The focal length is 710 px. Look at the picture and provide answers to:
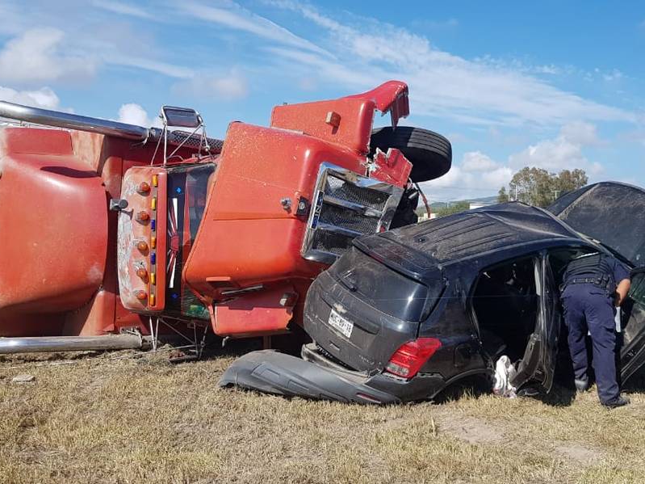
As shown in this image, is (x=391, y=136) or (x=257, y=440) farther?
(x=391, y=136)

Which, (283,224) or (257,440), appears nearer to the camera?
(257,440)

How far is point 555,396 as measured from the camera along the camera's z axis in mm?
5517

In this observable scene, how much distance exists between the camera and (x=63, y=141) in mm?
7642

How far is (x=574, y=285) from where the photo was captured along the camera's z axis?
17.8 feet

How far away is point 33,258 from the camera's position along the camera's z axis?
6811mm

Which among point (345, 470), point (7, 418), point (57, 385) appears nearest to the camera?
point (345, 470)

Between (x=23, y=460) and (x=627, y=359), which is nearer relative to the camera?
(x=23, y=460)

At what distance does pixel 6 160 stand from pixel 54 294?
1449mm

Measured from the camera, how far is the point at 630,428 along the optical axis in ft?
15.6

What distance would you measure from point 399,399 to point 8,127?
204 inches

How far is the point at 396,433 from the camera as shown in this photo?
458 cm

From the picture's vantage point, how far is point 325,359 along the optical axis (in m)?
5.51

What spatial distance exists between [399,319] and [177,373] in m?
2.27

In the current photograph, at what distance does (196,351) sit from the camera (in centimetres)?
682

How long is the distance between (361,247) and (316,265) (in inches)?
22.2

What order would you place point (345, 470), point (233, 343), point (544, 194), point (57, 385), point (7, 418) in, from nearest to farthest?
1. point (345, 470)
2. point (7, 418)
3. point (57, 385)
4. point (233, 343)
5. point (544, 194)

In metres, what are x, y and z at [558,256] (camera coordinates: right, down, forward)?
(1.90, 0.12, 5.73)

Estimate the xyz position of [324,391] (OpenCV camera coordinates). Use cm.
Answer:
(1, 110, 520)

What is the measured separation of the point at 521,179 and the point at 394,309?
34.6m

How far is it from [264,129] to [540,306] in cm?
278

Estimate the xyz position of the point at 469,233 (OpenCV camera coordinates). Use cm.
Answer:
(118, -7, 571)

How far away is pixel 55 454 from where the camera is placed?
425cm
